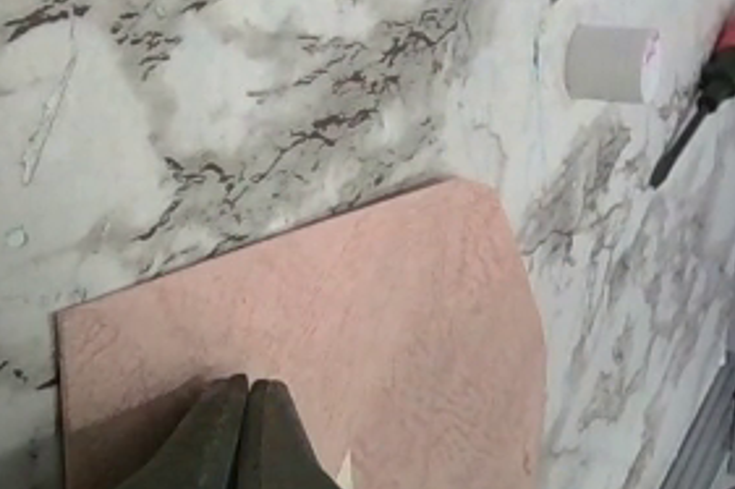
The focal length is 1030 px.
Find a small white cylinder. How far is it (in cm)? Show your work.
Position in the image: (613, 64)
Endpoints: (566, 65), (660, 65)
Apparent span = 660 - 566 = 94 px
Real span ~ 2.4 cm
Distance from the camera = focal length * real span / apparent span = 1030 * 2.4 / 94 = 26.3 cm
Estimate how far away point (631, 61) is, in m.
0.266
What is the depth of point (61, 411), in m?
0.125
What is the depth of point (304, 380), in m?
0.173
